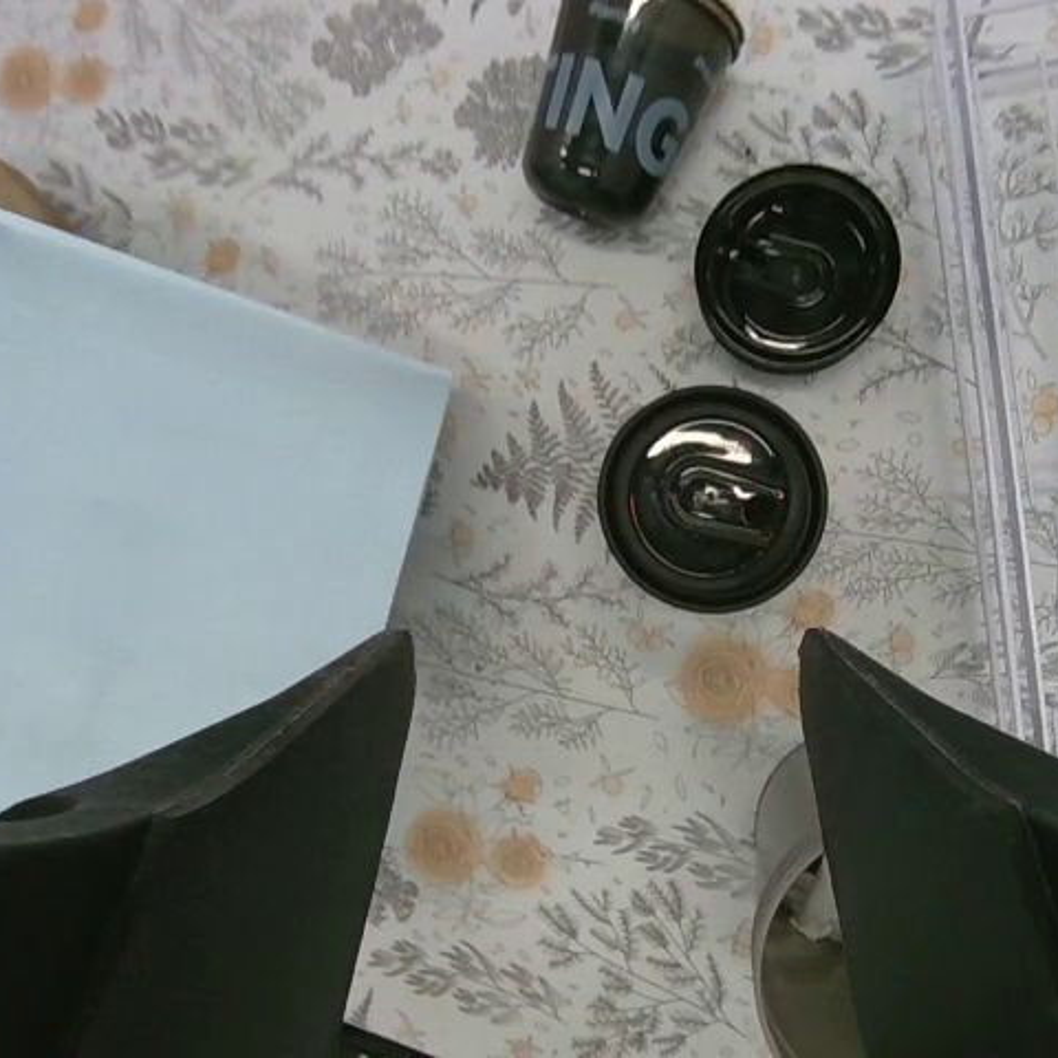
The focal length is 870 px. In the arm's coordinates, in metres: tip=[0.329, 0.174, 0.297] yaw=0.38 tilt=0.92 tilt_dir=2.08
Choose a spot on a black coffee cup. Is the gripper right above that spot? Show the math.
Black coffee cup: at (638, 67)
Spot straight below the gripper: (698, 606)
Error right in the picture ≈ -0.026 m
Error up in the picture ≈ 0.230 m
Picture right, in the arm's axes = (cos(yaw), sin(yaw)) = (cos(0.38), sin(0.38)) = (0.929, 0.371)
Picture up, in the arm's axes = (-sin(yaw), cos(yaw)) = (-0.371, 0.929)
Move = error right × picture right + error up × picture up = -0.026 × (0.929, 0.371) + 0.230 × (-0.371, 0.929) = (-0.109, 0.204) m
Goal = tip + move = (0.329, 0.174) + (-0.109, 0.204) = (0.220, 0.378) m
Distance to move = √((-0.109)² + 0.204²) = 0.231 m
Lined up (within 0.02 m)? 0.231 ≥ 0.02, so no
